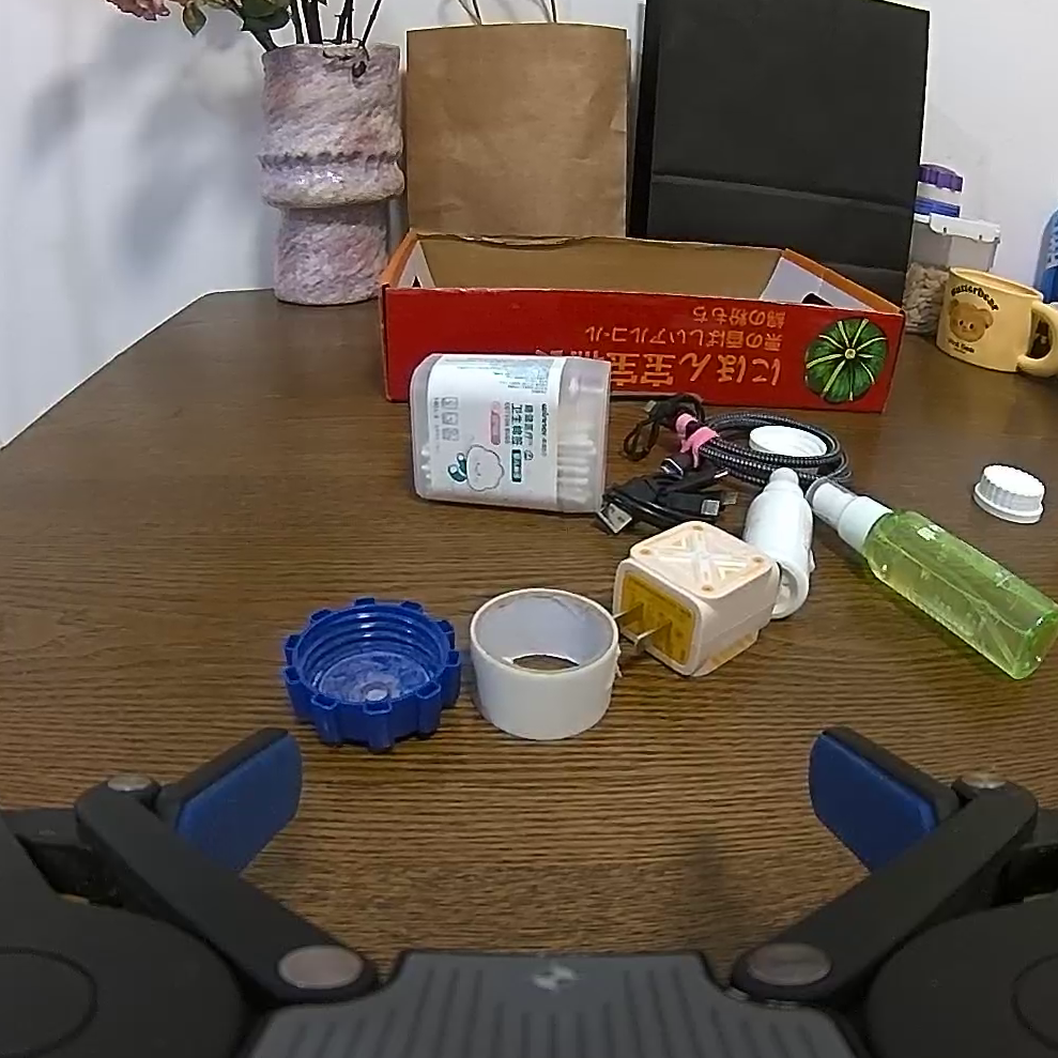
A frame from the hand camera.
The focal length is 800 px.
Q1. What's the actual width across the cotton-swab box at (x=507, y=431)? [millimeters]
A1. 84mm

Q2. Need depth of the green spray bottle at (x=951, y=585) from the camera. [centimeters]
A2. 27.8cm

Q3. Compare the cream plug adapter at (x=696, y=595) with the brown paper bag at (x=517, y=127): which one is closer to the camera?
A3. the cream plug adapter

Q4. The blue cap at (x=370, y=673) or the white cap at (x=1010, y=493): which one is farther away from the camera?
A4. the white cap

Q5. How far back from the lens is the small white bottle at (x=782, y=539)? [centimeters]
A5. 29.2cm

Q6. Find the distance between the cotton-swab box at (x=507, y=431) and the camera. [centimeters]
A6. 33.2cm

